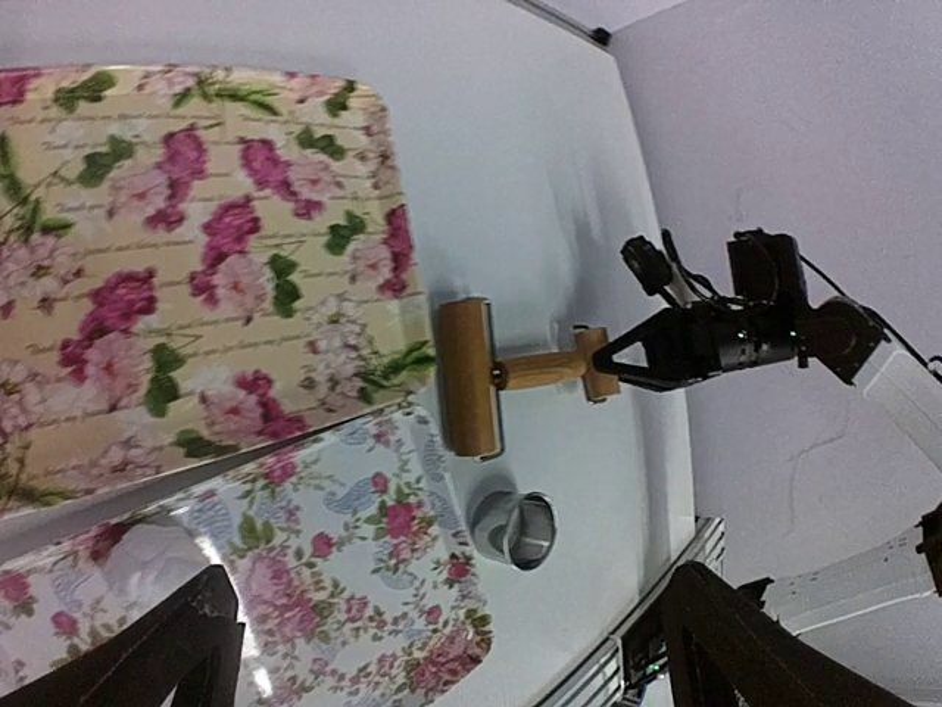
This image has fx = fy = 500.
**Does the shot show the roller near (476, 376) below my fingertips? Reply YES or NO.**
NO.

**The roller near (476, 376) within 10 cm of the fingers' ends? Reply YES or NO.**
NO.

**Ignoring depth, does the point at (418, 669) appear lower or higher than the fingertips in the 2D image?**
Lower.

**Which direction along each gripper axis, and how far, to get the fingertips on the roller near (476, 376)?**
1.1 cm right / 7.5 cm down / 22.9 cm forward.

